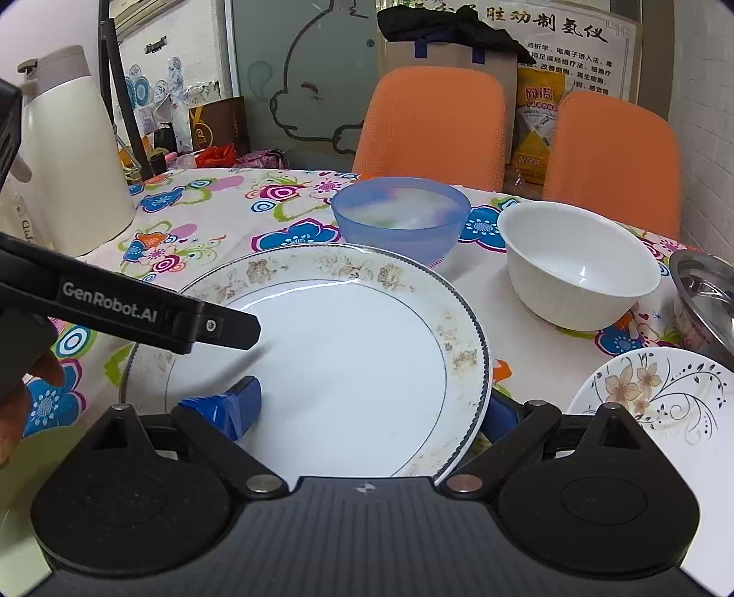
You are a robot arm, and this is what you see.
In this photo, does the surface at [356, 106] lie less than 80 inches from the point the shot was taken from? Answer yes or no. yes
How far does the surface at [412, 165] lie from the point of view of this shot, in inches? 29.9 inches
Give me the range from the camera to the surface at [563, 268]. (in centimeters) 23.3 centimeters
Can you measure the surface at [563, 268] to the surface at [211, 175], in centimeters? 49.3 centimeters
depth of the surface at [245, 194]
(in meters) 0.386 meters
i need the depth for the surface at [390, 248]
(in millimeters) 213 millimeters
